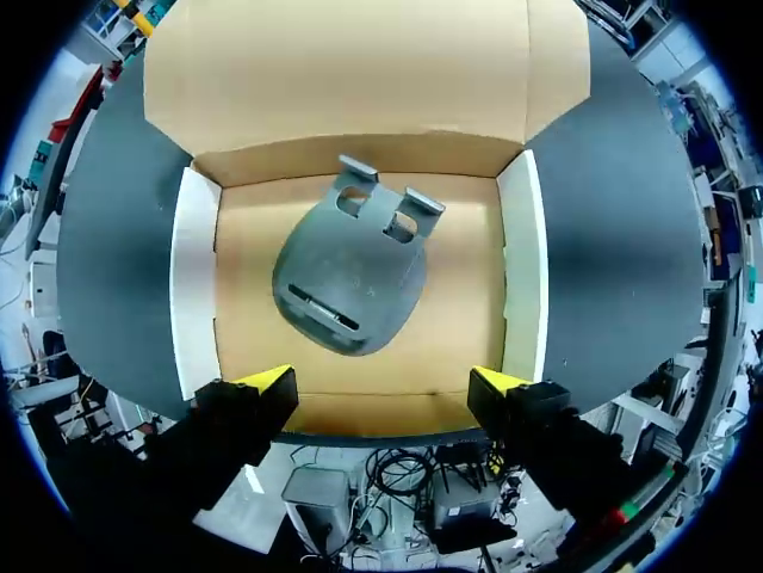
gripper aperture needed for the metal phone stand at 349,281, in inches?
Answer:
3.0 inches
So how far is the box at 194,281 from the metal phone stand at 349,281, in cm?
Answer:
10.2 centimeters
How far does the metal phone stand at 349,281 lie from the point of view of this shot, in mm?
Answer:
123 millimeters
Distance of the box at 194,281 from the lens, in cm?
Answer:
12.6 centimeters
